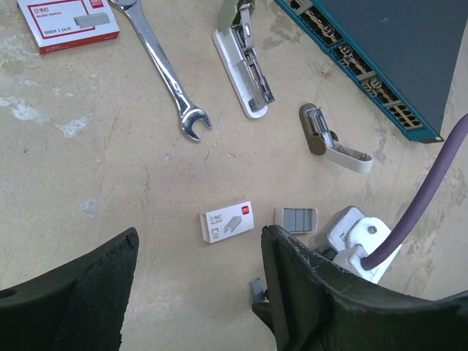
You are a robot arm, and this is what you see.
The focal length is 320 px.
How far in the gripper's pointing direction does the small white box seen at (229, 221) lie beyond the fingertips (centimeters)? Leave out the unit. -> 10.2
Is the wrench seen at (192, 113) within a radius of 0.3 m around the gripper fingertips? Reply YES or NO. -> YES
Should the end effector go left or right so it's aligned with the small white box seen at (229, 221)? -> right
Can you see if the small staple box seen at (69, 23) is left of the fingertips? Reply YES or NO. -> YES
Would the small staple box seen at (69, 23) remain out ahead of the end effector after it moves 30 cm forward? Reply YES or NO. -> NO
